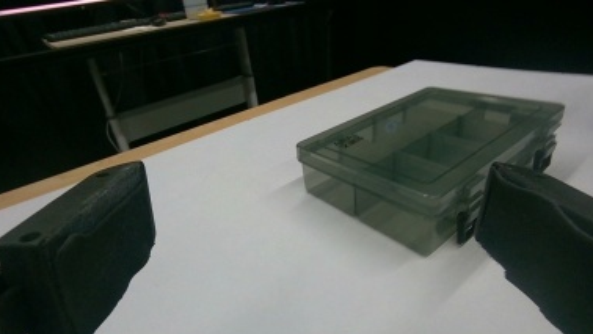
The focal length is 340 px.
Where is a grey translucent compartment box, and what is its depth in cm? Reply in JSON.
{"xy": [396, 165], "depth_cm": 24.5}
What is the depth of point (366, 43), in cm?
155.1
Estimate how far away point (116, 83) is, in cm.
193.0
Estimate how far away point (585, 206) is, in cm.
6.5
